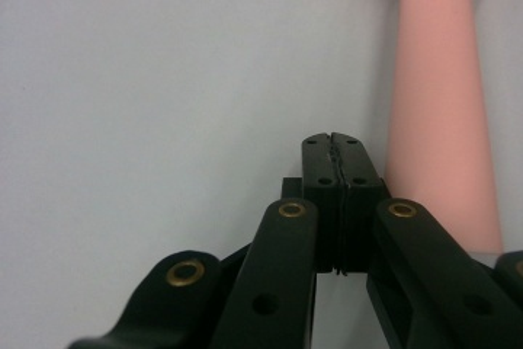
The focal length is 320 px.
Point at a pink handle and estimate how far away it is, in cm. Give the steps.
Location: (439, 131)
Endpoints: (390, 133), (485, 122)
Apparent size = sqrt((485 - 390)**2 + (133 - 122)**2) = 96 px
Actual size ~ 2.7 cm
Depth = focal length * actual size / apparent size = 320 * 2.7 / 96 = 9.0 cm
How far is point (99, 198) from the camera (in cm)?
12.7
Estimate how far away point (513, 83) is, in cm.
11.0
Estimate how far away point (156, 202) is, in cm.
12.1
